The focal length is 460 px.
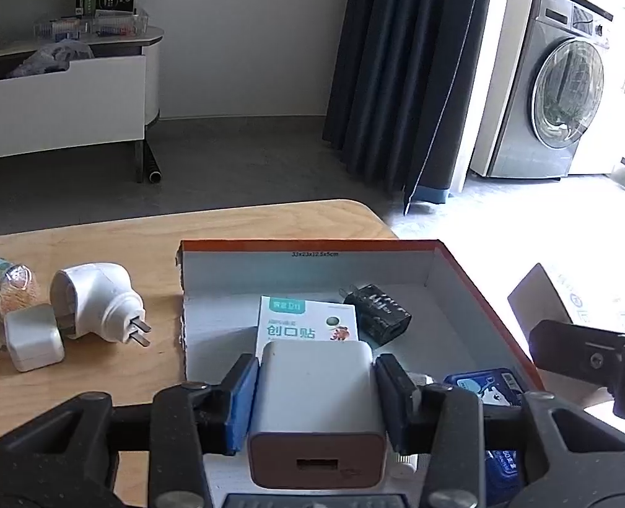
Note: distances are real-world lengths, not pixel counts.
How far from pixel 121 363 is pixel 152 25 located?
136.8cm

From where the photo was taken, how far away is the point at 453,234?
1.290 metres

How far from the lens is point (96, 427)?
8.0cm

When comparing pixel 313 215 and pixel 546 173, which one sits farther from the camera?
pixel 546 173

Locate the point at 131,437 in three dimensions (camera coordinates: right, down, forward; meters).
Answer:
(-0.039, 0.039, 0.088)

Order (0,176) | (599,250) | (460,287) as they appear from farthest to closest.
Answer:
(599,250)
(0,176)
(460,287)

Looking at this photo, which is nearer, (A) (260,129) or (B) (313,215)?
(B) (313,215)

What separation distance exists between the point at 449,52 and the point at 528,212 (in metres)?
0.705

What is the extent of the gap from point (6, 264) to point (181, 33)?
1321mm

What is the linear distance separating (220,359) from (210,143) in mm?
1386

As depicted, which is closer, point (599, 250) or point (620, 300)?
point (620, 300)

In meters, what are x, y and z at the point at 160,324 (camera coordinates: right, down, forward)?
(-0.113, 0.052, 0.329)

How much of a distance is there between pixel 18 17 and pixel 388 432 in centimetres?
155.2

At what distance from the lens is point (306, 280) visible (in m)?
0.377

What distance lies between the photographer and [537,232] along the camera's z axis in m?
1.396

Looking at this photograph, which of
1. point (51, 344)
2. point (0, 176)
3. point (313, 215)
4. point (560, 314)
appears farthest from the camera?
point (0, 176)

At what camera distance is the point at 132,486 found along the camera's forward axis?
0.219 m

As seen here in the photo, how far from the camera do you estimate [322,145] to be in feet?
5.512

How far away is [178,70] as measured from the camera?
144.5cm

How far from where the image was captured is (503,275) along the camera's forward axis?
1149mm

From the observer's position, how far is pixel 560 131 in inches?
64.88

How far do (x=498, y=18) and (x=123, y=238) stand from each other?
4.089ft

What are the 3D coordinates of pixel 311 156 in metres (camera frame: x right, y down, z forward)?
(-0.003, -0.340, 1.590)
